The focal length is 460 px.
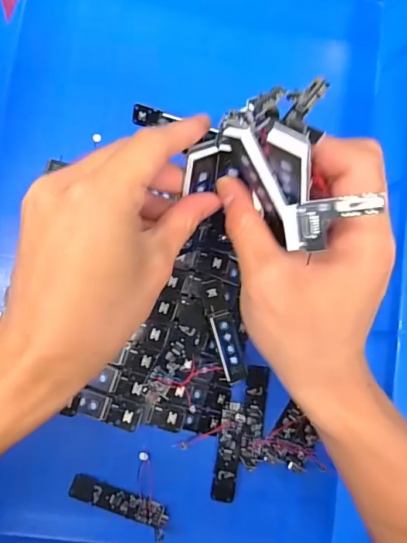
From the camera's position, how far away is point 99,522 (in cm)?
36.3

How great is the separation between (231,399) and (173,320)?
9.6 cm

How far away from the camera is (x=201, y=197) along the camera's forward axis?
23.8cm

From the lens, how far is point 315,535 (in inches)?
15.38

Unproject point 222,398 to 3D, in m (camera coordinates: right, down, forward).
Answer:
(0.016, 0.106, 0.385)

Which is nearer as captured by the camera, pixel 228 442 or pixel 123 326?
pixel 123 326

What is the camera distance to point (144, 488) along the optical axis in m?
0.37

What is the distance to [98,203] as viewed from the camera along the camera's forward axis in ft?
0.57

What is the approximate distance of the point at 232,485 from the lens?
0.38 m

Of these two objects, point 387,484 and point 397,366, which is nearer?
point 387,484

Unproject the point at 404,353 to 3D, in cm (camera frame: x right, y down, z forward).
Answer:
(14.8, 6.1, 34.4)

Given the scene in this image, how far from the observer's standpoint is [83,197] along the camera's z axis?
17.3 centimetres

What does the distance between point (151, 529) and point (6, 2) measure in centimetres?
43.8

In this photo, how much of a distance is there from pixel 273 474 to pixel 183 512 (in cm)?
8.0

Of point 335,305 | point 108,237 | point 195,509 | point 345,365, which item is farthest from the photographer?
point 195,509

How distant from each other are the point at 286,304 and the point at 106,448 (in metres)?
0.23

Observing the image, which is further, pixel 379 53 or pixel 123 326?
pixel 379 53

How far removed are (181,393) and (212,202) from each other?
6.69 inches

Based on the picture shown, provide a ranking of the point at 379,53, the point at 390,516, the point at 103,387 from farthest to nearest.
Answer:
1. the point at 379,53
2. the point at 103,387
3. the point at 390,516

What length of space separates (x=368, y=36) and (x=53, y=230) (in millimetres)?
395

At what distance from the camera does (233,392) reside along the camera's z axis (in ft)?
1.27

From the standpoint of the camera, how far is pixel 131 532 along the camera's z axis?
1.196 feet

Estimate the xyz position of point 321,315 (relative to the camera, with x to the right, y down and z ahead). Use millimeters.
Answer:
(53, 20, 210)
